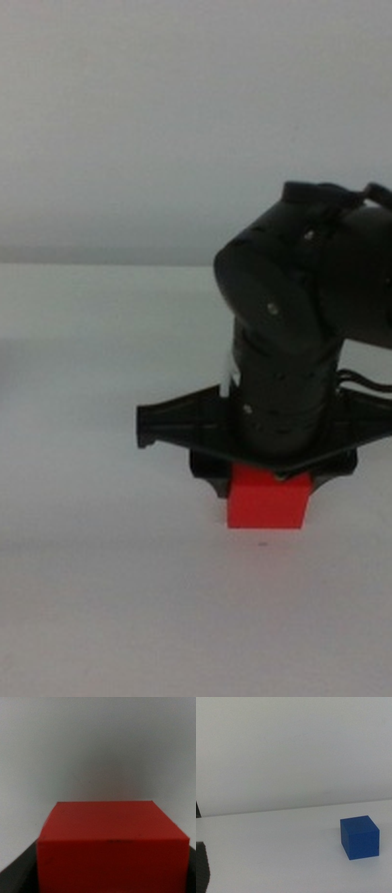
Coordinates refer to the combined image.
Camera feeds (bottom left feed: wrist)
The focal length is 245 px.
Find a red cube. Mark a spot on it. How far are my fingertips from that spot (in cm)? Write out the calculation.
Where the fingertips would meet: pixel (109, 862), depth ≈ 11.9 cm
Red cube: pixel (113, 852), depth ≈ 8.2 cm
Forward = object depth − fingertip depth = 8.2 − 11.9 = -3.7 cm
Right of the fingertips ≈ -0.1 cm
Down from the fingertips ≈ -1.3 cm
Distance = √(forward² + right² + down²) = √((-3.7)² + (-0.1)² + (-1.3)²) = 3.9 cm
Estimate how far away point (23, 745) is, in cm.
13.4
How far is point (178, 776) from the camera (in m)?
0.14
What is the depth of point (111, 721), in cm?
13.5
